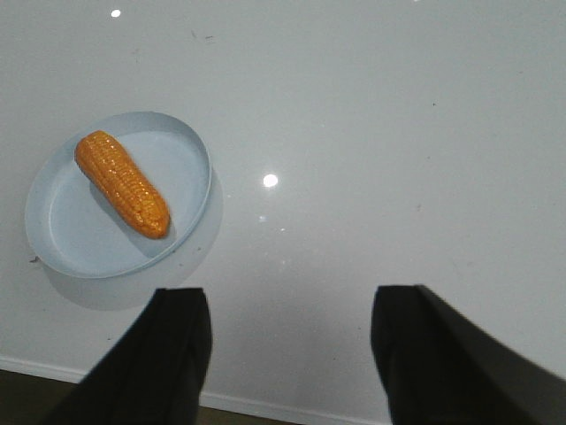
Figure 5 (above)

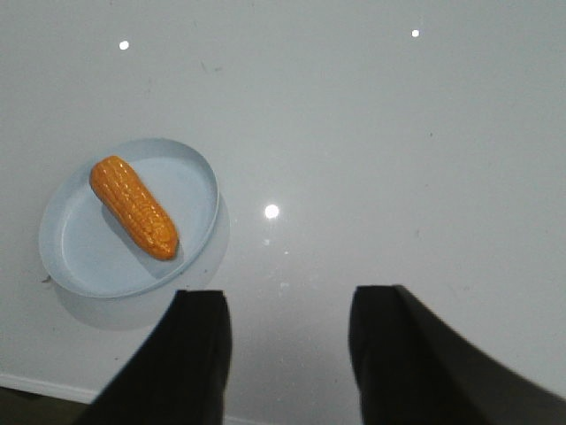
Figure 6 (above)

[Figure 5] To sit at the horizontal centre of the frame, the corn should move right.
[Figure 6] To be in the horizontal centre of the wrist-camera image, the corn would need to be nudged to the right.
